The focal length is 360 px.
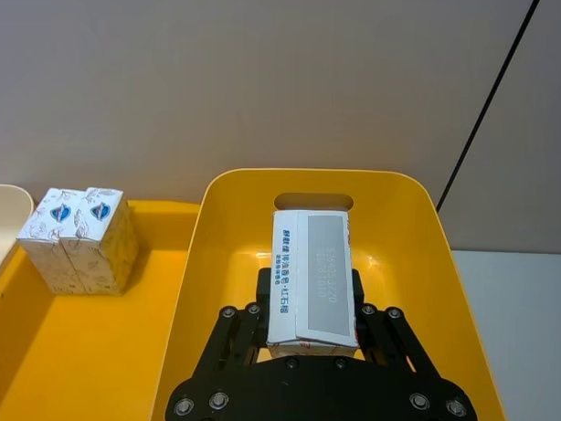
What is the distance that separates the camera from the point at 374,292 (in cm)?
38.6

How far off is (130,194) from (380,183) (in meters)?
0.258

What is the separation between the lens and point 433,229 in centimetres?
30.4

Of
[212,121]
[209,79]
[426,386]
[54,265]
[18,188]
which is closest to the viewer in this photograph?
[426,386]

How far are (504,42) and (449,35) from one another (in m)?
0.039

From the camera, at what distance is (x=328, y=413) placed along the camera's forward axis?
0.101 metres

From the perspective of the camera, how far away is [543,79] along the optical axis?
0.863ft

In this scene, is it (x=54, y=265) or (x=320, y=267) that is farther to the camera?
(x=54, y=265)

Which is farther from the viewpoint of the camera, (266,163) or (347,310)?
(266,163)

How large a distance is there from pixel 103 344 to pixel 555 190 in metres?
0.464

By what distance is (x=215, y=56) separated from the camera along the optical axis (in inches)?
10.47

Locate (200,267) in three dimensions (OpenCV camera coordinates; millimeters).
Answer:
(-68, 48, 305)

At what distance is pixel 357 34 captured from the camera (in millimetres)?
248

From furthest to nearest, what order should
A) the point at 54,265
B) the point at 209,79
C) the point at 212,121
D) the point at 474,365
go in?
the point at 54,265 > the point at 212,121 > the point at 209,79 > the point at 474,365

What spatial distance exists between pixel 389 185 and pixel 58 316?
0.353 m

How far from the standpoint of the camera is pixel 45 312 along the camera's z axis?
0.362m

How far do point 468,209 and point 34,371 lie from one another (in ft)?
1.473

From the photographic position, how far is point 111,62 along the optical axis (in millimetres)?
274

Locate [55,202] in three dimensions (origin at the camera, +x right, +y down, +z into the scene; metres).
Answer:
(-0.206, -0.008, 0.329)

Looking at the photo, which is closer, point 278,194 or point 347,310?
point 347,310

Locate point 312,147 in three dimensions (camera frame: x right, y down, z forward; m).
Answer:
(0.029, -0.057, 0.325)

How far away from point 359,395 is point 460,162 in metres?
0.284

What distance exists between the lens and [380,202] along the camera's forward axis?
1.173 feet
